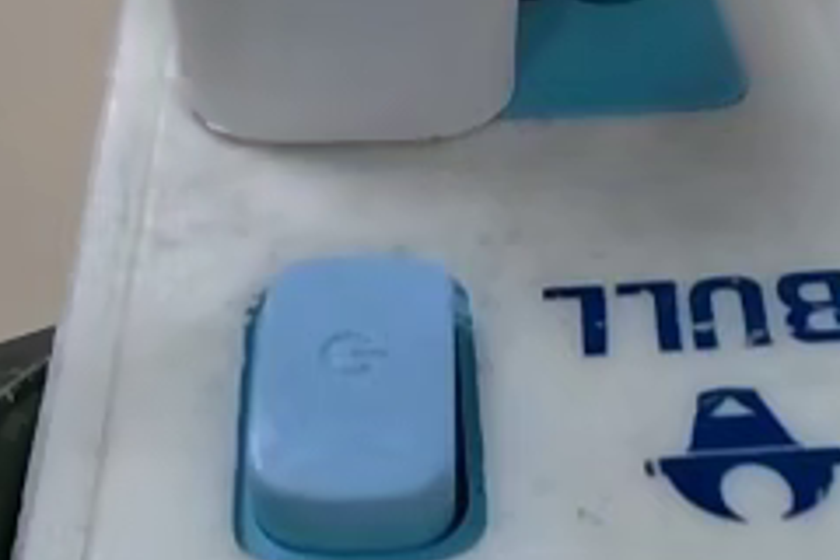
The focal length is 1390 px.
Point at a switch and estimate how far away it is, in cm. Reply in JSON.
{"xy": [351, 453], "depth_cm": 6.8}
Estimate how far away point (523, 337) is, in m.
0.077
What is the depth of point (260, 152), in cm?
8.8
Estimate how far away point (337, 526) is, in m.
0.067
